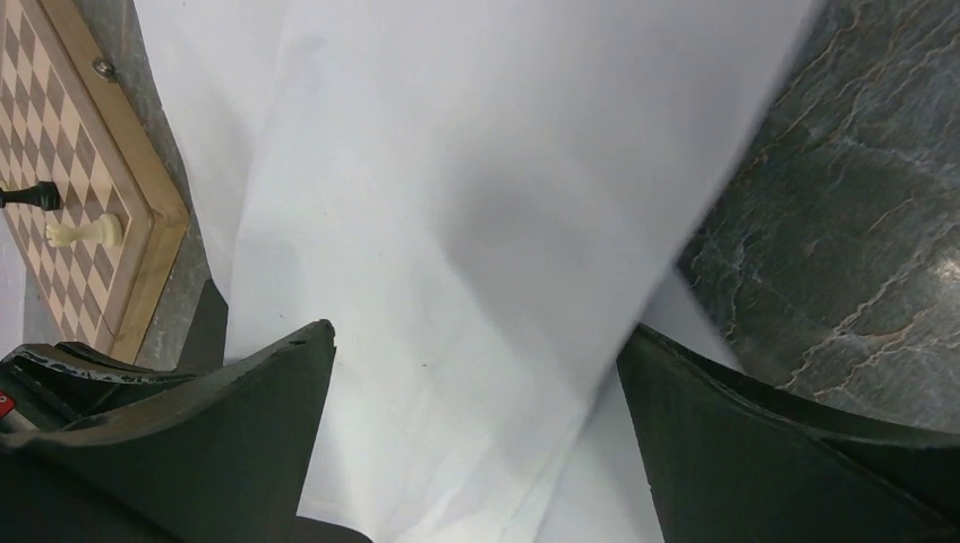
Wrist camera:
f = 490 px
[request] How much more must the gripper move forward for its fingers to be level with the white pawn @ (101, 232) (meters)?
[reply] Around 0.165 m to go.
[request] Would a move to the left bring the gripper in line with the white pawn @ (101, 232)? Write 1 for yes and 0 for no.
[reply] 1
